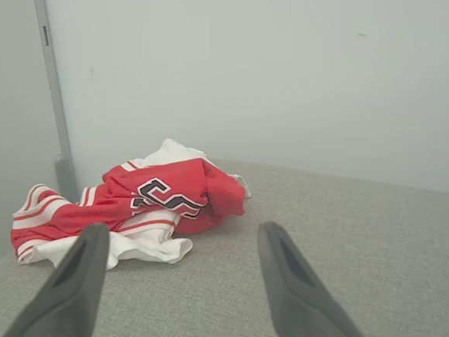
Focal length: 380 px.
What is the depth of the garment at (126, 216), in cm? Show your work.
Real size ≈ 22.1 cm
Edges: (17, 254), (238, 177)
Size in pixels = √((238 - 17)² + (254 - 177)²) = 234 px
Distance from the camera = focal length × real size / size in pixels = 380 × 22.1 / 234 = 35.9 cm
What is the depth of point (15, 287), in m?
0.324
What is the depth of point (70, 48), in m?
0.782
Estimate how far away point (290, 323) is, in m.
0.081
